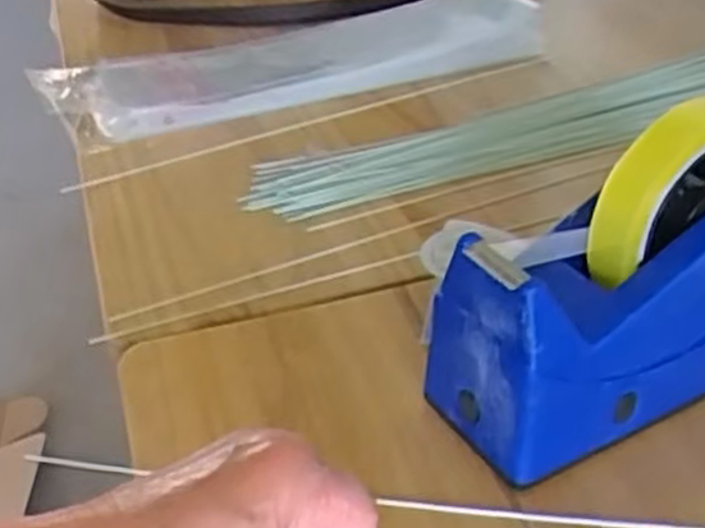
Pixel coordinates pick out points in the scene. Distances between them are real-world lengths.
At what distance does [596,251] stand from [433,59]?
405 mm

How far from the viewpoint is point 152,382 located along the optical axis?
1.500 ft

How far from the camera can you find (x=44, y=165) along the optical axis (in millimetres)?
1689

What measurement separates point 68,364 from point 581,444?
1003mm

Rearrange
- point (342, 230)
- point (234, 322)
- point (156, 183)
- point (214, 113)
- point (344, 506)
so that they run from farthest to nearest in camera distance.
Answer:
1. point (214, 113)
2. point (156, 183)
3. point (342, 230)
4. point (234, 322)
5. point (344, 506)

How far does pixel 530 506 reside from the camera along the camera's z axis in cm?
38.6

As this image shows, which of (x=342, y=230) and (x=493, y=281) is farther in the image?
(x=342, y=230)

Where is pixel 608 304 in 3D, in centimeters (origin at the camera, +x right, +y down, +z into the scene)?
(10.5, 1.7, 38.4)

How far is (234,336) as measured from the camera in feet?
1.589

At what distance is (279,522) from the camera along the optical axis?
0.942 feet

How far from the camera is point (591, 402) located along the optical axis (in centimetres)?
38.2

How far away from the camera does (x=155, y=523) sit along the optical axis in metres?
0.271

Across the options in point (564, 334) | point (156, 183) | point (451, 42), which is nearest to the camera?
point (564, 334)

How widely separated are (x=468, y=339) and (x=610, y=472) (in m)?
0.086

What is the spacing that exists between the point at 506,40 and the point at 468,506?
18.84 inches

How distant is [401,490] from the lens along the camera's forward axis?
15.63 inches

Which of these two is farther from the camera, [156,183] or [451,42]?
[451,42]

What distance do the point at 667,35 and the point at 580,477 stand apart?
55.2 cm

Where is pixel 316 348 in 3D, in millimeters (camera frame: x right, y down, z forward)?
(-18, 43, 475)

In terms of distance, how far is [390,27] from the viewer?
2.666 ft

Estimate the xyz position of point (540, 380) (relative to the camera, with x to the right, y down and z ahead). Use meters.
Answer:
(0.072, 0.045, 0.360)

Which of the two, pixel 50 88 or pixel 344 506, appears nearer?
pixel 344 506

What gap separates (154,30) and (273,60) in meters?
0.188
